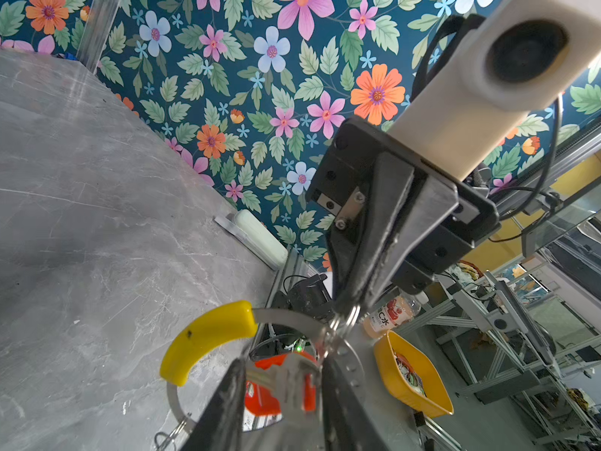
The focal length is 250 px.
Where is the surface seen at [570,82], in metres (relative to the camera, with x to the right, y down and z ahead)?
(0.094, -0.047, 0.094)

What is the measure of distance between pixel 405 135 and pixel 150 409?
37.9 cm

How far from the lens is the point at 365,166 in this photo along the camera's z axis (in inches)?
5.97

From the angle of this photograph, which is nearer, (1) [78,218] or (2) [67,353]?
(2) [67,353]

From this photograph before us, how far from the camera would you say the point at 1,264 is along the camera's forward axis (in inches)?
10.61

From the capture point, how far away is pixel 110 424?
0.847ft

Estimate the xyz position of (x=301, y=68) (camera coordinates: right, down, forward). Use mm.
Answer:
(1, -350, 608)

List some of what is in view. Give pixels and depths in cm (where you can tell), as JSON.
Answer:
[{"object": "white block", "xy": [260, 242], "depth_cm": 62.0}, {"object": "blurred red-tagged key", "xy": [265, 390]}, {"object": "keyring", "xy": [345, 361]}]

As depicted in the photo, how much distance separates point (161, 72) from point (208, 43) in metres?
0.153

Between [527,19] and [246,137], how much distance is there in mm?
663

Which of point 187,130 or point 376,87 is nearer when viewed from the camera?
point 376,87

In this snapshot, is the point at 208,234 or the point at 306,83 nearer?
the point at 208,234

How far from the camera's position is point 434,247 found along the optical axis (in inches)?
6.28

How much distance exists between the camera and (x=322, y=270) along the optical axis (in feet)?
2.690

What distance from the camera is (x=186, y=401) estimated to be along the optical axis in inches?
12.76

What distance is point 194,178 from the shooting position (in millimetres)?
647

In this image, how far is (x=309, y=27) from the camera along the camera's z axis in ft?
1.880

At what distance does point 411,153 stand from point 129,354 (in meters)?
0.378
